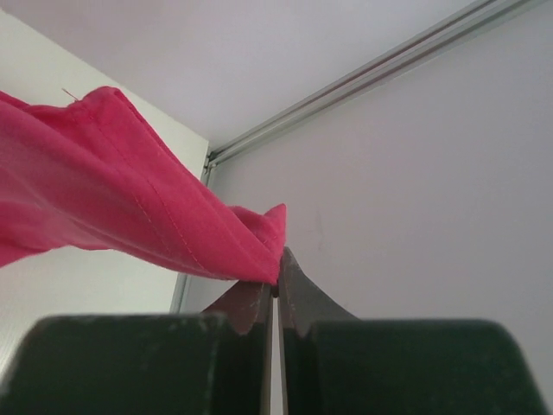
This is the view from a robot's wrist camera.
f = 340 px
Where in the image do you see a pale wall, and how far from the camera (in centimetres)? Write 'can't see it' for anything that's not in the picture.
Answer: column 416, row 216, 41.6 cm
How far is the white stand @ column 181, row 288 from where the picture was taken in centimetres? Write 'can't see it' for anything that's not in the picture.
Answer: can't see it
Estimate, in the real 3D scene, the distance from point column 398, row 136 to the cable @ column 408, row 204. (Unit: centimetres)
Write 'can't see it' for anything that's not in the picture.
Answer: can't see it
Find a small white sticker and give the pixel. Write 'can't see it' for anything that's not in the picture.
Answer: can't see it
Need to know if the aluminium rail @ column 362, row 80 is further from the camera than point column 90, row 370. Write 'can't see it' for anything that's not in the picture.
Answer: Yes
